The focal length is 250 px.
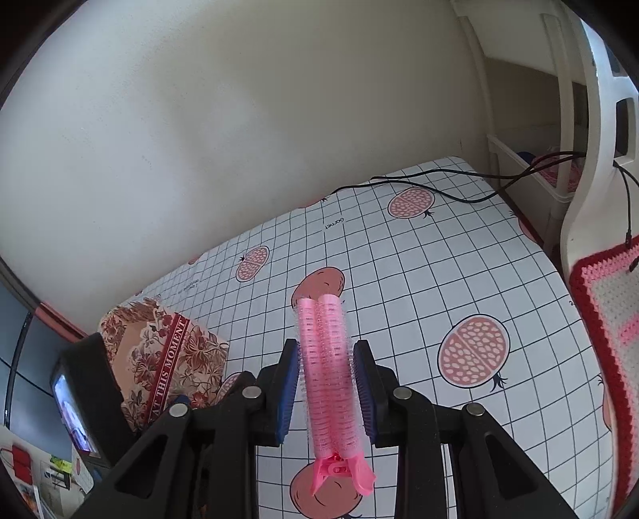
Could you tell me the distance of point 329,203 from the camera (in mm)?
390

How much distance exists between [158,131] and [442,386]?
567 millimetres

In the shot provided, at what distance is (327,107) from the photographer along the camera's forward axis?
323mm

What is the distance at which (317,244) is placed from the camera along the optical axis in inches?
13.48

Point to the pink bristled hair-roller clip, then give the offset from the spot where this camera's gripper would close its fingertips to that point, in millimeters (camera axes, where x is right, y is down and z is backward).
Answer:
[328, 383], offset (1, 12, 18)

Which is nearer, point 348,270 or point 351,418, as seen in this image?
point 351,418

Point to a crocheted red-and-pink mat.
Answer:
[607,331]

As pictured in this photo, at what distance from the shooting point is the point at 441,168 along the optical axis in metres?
0.326

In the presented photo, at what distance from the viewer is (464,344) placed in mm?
184

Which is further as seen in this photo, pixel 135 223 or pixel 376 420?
pixel 135 223

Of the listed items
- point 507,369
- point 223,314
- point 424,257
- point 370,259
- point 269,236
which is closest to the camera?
point 507,369

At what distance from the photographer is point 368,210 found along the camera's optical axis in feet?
1.113

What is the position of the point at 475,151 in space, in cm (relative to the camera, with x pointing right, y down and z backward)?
(29.1, -25.2, -35.6)

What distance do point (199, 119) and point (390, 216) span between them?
0.361m

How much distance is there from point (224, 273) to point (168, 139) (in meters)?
0.288

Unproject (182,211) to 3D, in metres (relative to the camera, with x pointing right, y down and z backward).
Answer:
(-0.311, -0.157, -0.464)

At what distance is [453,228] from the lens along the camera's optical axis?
0.258 m

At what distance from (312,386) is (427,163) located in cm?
38.2

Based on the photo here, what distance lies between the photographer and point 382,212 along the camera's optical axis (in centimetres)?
32.3
